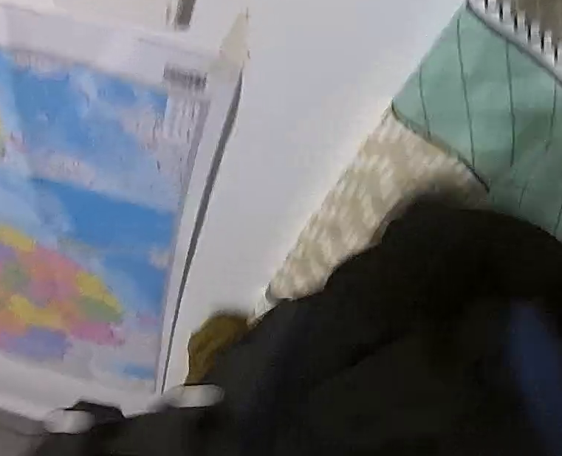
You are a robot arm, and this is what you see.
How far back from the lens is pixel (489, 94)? Approx. 22.5 centimeters
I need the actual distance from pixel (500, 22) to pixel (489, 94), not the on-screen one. Approx. 4.3 centimeters
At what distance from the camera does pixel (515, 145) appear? Approx. 22.9 centimeters
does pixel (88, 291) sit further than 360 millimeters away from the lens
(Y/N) Y
